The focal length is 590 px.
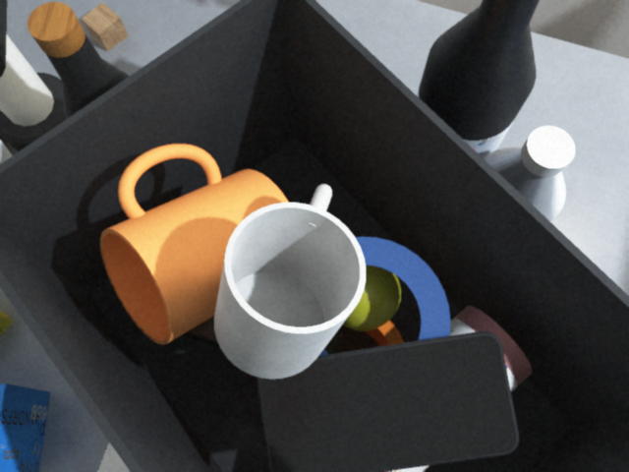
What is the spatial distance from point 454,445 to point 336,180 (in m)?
0.291

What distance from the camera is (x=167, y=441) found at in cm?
39.7

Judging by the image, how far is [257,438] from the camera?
50.9 cm

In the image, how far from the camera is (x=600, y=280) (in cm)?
33.0

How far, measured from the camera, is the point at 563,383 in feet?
1.530

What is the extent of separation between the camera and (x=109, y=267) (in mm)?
414

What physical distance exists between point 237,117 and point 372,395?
0.253 m

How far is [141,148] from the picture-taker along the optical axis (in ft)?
1.425

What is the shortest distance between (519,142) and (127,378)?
1.422 ft

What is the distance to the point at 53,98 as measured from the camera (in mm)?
583

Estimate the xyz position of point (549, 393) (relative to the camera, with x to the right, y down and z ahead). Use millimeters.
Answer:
(199, 134, 504)

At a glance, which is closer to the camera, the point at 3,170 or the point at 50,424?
the point at 3,170

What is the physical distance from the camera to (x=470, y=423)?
377 millimetres

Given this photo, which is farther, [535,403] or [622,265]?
[622,265]

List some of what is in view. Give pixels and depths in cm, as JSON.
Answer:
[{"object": "phone", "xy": [391, 407], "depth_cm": 38.2}, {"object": "block", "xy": [105, 27], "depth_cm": 61.8}]

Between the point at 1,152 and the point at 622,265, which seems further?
the point at 622,265

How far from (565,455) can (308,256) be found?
0.270 m

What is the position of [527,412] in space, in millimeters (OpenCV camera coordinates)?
(184, 153, 515)
